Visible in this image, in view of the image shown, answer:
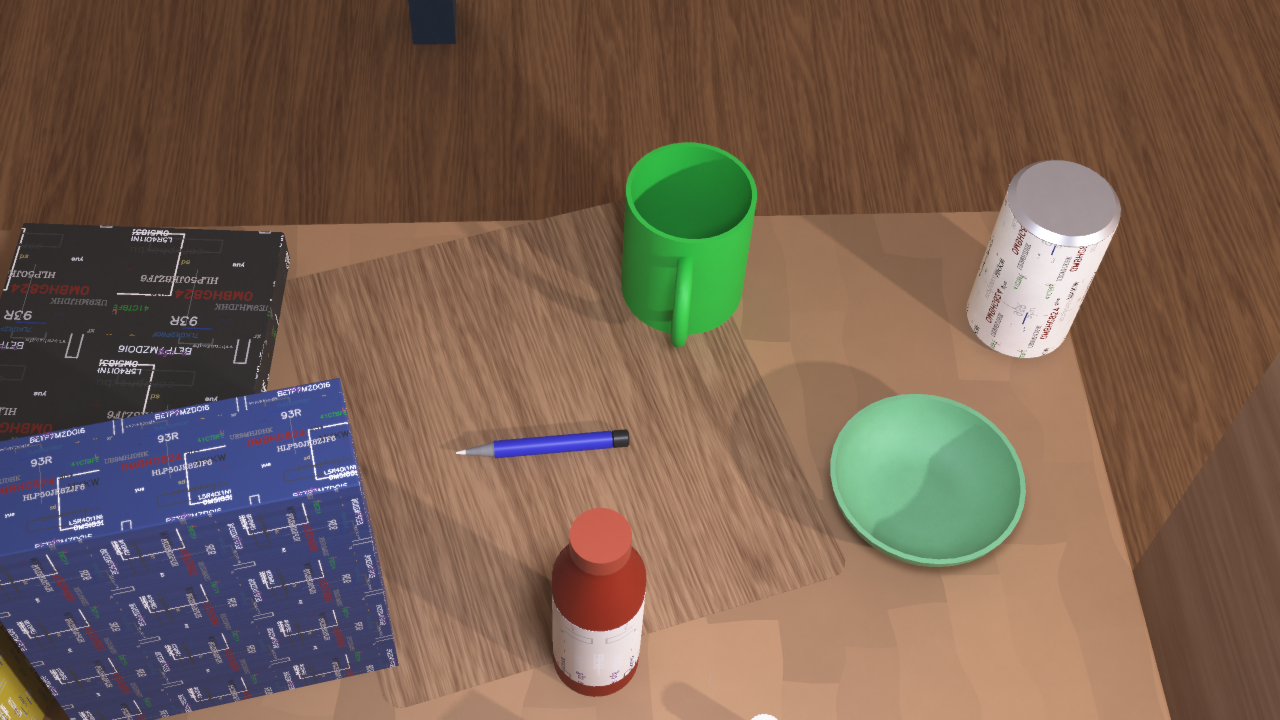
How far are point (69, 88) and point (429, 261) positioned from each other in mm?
1563

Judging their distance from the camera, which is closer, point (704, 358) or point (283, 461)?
point (283, 461)

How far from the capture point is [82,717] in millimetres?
806

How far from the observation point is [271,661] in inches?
31.84

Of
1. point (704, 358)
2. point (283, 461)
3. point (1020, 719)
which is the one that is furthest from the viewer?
point (704, 358)

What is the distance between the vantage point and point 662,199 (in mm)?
989

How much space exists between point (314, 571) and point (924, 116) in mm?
1816

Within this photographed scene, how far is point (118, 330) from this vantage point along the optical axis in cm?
93.9

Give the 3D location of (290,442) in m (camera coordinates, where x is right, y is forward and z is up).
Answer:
(-0.157, 0.698, -0.037)

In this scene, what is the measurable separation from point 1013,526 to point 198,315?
501 mm

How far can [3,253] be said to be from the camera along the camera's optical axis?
1.00 m

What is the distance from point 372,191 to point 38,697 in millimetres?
1507

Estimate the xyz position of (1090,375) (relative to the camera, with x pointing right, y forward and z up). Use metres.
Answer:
(0.618, 2.128, -0.021)

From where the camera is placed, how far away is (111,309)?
0.95 metres

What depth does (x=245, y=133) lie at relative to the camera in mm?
2315

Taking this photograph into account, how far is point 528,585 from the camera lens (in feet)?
2.90
